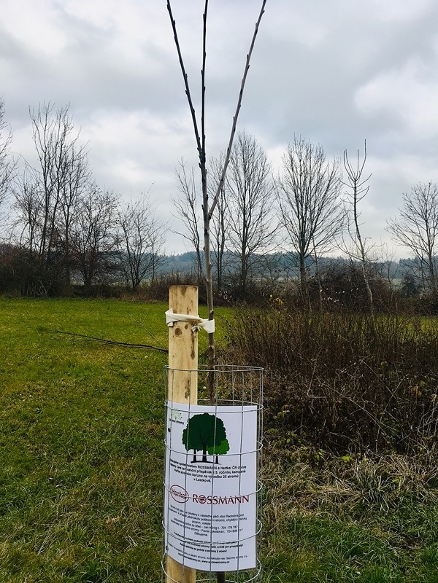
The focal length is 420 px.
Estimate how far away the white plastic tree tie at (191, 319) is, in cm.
164.9
